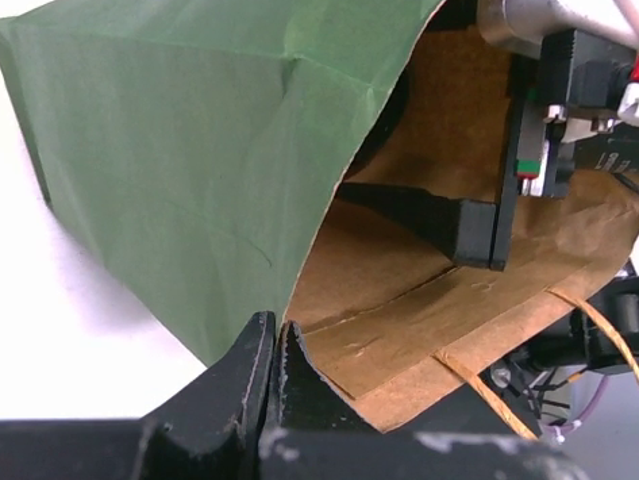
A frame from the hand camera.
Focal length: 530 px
[INFO] closest between the spot at [480, 18] and the spot at [24, 246]: The spot at [480, 18]
[INFO] farther object (the spot at [623, 20] | the spot at [512, 407]): The spot at [512, 407]
[INFO] nearer the camera, the spot at [538, 388] or the spot at [214, 283]: The spot at [214, 283]
